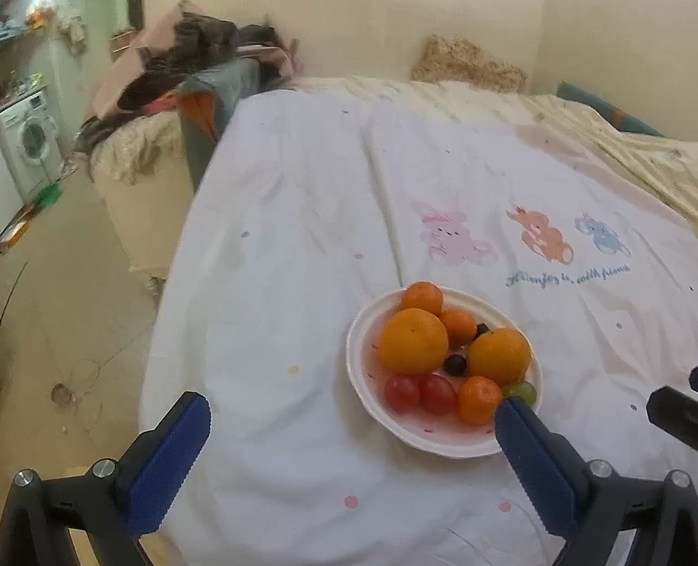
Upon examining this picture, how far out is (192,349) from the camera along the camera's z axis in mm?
303

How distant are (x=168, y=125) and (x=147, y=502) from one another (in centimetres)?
77.9

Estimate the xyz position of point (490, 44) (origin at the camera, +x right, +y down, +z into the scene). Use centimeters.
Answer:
(74.2, -128.3, 134.1)

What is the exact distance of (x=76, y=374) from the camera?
774 mm

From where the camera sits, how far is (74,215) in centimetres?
142.4

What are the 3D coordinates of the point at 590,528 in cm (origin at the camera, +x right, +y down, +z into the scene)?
(4.8, 4.8, 4.0)

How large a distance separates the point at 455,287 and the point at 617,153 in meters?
0.90

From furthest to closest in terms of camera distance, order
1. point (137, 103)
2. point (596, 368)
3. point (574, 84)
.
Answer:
point (574, 84) > point (137, 103) > point (596, 368)

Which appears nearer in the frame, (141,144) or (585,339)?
(585,339)

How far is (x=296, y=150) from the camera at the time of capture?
591 millimetres

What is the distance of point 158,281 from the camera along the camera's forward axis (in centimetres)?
95.9

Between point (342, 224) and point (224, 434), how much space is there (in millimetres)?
314

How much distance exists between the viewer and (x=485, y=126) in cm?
85.4

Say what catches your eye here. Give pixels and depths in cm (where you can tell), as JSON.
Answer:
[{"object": "white plate", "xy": [366, 332], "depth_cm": 31.7}, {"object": "cream blanket", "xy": [678, 168]}, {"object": "washing machine", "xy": [35, 141]}, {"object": "floor", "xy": [76, 305], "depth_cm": 97.5}]

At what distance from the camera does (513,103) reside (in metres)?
1.10

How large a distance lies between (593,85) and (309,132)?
1.50m

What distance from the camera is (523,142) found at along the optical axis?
79.9 cm

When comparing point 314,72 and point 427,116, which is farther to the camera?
point 314,72
